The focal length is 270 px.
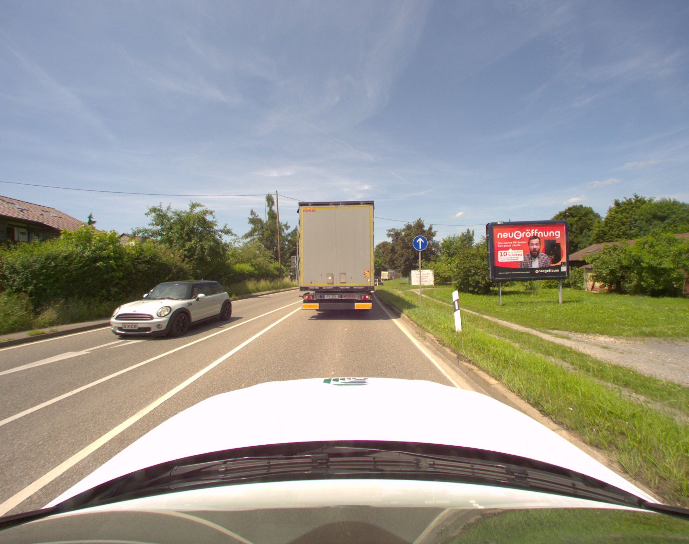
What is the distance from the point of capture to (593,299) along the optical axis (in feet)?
48.0

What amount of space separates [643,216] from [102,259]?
180 ft

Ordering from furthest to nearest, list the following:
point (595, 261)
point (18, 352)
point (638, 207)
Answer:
point (638, 207)
point (595, 261)
point (18, 352)

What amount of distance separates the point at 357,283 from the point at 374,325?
1.52 m

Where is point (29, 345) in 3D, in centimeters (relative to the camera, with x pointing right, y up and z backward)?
(-724, -166, -622)

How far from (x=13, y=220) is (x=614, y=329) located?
1530 inches

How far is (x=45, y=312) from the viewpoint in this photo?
8.74 meters

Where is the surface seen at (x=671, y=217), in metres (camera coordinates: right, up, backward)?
(40.57, 6.69, -34.66)

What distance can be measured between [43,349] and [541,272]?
700 inches

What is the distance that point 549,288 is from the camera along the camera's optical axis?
21.7 m

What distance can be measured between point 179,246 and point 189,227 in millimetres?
1534

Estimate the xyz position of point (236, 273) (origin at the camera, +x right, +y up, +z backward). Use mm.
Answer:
(-8595, -94, -21605)

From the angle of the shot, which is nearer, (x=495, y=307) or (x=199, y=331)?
(x=199, y=331)

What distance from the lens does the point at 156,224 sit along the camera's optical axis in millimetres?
16806

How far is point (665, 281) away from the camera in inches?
554

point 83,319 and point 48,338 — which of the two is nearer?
point 48,338

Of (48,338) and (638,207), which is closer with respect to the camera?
(48,338)

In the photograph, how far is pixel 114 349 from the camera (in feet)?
19.1

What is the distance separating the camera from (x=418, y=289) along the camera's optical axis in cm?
2799

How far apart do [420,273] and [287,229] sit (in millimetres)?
22047

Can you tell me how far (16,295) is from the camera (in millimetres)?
8217

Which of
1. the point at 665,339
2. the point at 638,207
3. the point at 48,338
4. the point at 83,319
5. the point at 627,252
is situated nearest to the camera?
the point at 48,338

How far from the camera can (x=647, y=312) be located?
33.6 feet
